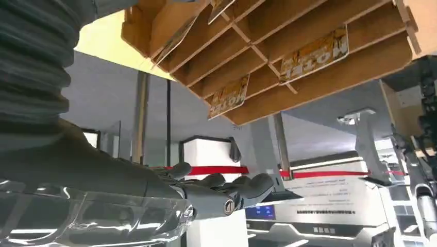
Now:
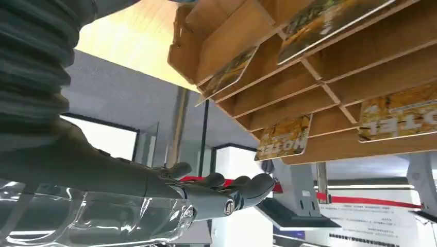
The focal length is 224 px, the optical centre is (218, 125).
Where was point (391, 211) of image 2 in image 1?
[346, 182]
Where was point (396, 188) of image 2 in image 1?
[348, 161]
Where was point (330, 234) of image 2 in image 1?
[297, 211]
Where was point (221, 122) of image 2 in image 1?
[185, 114]
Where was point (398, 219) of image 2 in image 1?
[352, 188]
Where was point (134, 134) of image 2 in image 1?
[95, 135]
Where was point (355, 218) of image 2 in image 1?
[318, 193]
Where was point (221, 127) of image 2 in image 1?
[186, 121]
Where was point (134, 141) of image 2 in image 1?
[96, 143]
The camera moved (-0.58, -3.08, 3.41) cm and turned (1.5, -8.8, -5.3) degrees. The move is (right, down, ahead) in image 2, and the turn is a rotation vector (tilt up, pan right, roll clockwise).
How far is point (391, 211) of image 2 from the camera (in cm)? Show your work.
In image 1: (346, 182)
Lens distortion: small
With the camera's turn undone = (346, 182) rotated by (-1.5, 8.8, 5.3) degrees = (391, 210)
Shift in y = 210 - 211 = -1 px, too small to triangulate
Estimated depth ≈ 585.1 cm
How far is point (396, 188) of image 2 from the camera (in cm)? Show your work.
In image 1: (348, 161)
Lens distortion: small
With the camera's turn undone = (348, 161) rotated by (-1.5, 8.8, 5.3) degrees = (395, 186)
Shift in y = 186 - 188 = -2 px, too small to triangulate
Estimated depth ≈ 585.6 cm
